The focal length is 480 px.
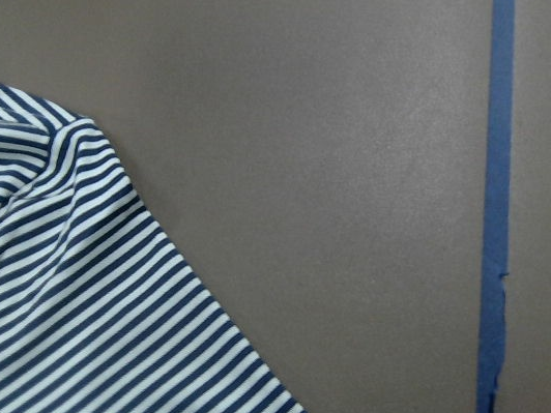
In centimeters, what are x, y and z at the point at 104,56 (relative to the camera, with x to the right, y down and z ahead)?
(-8.1, -7.1, 23.1)

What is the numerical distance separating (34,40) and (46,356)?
0.150 meters

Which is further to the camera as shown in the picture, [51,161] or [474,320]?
[51,161]

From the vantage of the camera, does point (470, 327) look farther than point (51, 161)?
No

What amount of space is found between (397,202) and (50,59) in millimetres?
175

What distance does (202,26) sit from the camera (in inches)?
9.16

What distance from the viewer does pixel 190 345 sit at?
0.186 meters

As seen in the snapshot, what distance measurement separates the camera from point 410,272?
7.45 inches

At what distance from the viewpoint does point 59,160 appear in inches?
8.23

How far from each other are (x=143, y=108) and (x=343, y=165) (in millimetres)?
95

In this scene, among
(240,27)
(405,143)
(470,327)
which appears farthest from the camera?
(240,27)

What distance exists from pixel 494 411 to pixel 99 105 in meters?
0.208

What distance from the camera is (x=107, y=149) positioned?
208 millimetres

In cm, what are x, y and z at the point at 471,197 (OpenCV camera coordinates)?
(8.1, -0.4, 19.7)

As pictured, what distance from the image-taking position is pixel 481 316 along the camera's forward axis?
18.2 cm

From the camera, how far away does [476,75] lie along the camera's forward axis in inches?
8.45

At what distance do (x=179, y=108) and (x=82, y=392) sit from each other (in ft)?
0.412

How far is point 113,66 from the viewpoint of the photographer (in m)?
0.229

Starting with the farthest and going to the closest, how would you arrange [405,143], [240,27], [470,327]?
[240,27] > [405,143] > [470,327]

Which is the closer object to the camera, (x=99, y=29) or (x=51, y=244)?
(x=51, y=244)

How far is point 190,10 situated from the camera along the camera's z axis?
0.774ft

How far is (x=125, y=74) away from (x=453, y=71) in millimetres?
150

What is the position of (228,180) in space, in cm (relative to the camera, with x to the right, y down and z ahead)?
(-2.0, -1.1, 20.7)
